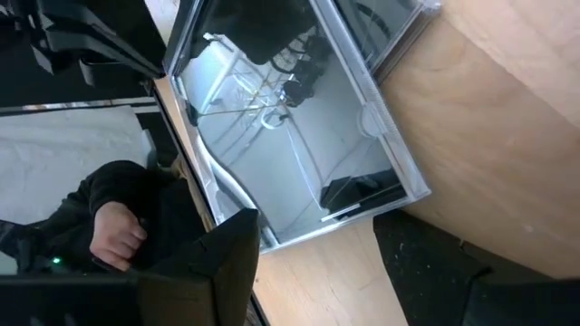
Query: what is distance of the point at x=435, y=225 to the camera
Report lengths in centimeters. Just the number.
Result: 8.0
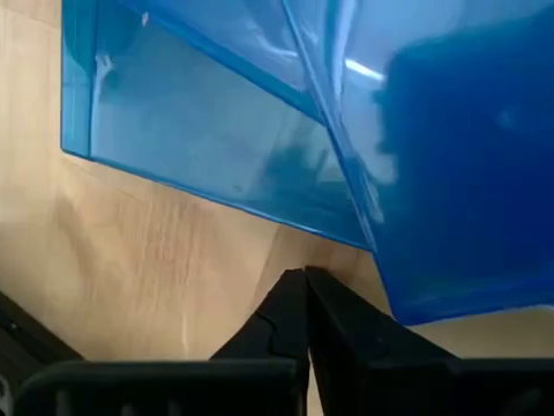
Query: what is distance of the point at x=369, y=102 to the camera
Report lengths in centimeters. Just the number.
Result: 8.8
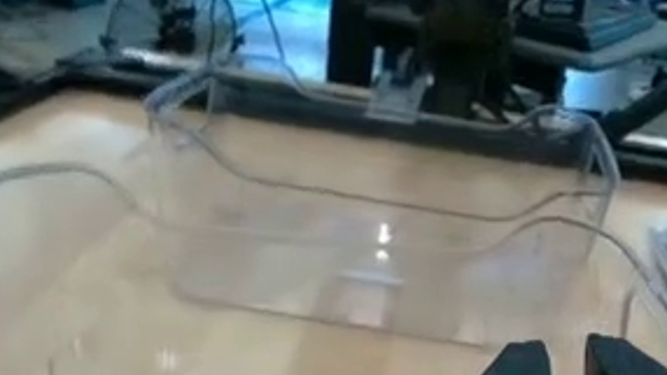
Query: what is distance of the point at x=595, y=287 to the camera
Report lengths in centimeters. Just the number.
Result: 49.8
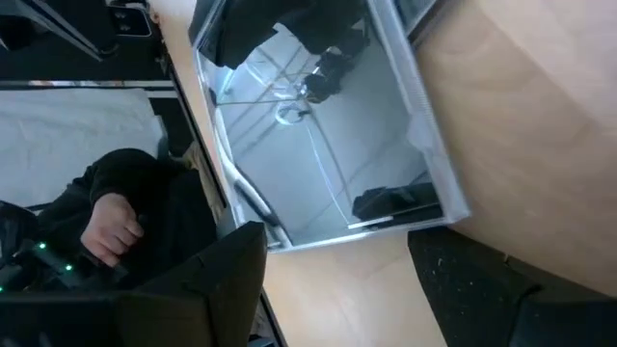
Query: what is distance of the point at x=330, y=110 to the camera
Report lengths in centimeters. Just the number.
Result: 10.7
